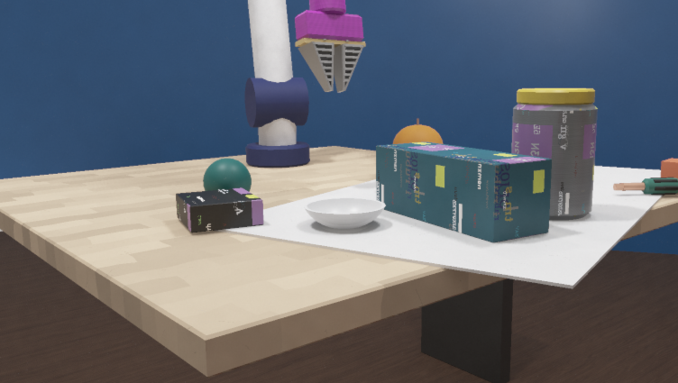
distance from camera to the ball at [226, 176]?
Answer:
That's 761 millimeters.
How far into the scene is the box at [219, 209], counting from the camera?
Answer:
That's 653 millimeters.
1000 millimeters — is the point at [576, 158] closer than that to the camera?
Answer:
Yep
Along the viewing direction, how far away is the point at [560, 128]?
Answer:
Estimated at 651 millimeters.
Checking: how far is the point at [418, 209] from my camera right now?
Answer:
I'd say 681 millimeters.
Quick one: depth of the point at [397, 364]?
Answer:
Its depth is about 2428 millimeters.
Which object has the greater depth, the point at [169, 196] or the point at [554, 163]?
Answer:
The point at [169, 196], it's more distant.
